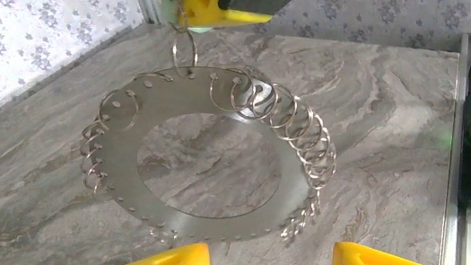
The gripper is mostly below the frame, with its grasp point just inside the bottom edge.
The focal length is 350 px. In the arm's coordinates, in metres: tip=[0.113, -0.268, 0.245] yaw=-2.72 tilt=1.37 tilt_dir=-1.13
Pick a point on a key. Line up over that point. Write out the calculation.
Key: at (174, 5)
Where the gripper would land: below the picture
Error right in the picture ≈ -0.036 m
Error up in the picture ≈ 0.100 m
Picture right, in the arm's axes = (cos(yaw), sin(yaw)) = (cos(-2.72), sin(-2.72)) = (-0.912, -0.409)
Picture up, in the arm's axes = (-sin(yaw), cos(yaw)) = (0.409, -0.912)
Move = error right × picture right + error up × picture up = -0.036 × (-0.912, -0.409) + 0.100 × (0.409, -0.912) = (0.074, -0.076) m
Target = tip + move = (0.113, -0.268) + (0.074, -0.076) = (0.187, -0.344) m
Distance to move = √(0.074² + (-0.076)²) = 0.106 m
Lined up before moving (within 0.02 m)? 0.106 ≥ 0.02, so no
